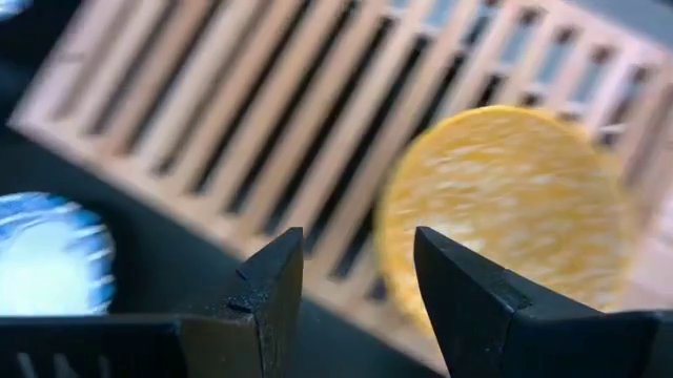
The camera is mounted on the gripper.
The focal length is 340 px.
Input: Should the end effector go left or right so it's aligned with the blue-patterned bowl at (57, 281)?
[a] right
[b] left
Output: b
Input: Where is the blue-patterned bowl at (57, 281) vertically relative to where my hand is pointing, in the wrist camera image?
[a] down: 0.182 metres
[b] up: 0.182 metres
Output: a
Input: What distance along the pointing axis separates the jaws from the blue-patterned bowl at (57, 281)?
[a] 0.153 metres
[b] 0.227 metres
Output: b
